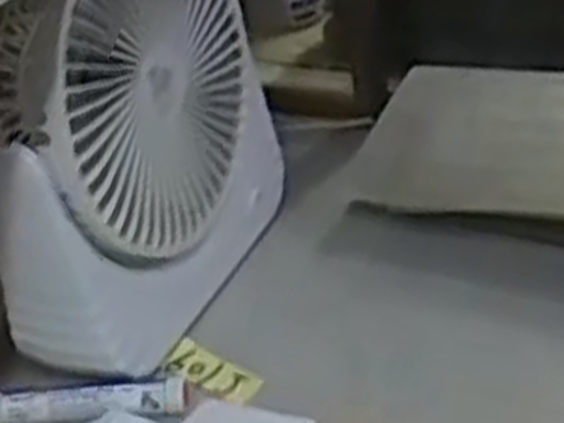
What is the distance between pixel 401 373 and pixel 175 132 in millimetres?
161

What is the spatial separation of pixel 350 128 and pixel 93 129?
0.291 meters

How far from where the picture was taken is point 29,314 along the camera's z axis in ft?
1.861

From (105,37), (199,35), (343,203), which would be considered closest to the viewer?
(105,37)

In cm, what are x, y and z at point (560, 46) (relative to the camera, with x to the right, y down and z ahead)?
(18.1, -10.8, 78.1)

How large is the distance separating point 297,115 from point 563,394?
343mm

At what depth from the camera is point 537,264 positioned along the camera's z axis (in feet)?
2.030

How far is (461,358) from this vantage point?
587 millimetres

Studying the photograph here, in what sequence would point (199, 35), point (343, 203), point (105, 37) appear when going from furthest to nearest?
point (343, 203)
point (199, 35)
point (105, 37)

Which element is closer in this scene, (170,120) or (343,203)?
(170,120)

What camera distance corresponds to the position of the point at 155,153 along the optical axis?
1.905 feet

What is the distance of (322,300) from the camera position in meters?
0.644

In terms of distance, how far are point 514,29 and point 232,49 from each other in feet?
0.771

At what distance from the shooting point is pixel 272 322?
0.626m

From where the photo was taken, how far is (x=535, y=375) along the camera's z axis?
22.52 inches

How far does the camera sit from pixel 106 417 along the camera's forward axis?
1.841 ft

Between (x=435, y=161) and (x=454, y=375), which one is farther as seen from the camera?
(x=435, y=161)

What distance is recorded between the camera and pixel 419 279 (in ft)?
2.101

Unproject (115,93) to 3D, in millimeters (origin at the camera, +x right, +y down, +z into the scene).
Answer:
(-77, -55, 550)

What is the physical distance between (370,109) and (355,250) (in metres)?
0.149

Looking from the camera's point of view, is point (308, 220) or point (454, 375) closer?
point (454, 375)

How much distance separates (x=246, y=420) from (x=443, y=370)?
4.39 inches

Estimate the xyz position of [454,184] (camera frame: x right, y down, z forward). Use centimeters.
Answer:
(9.1, -1.5, 63.8)
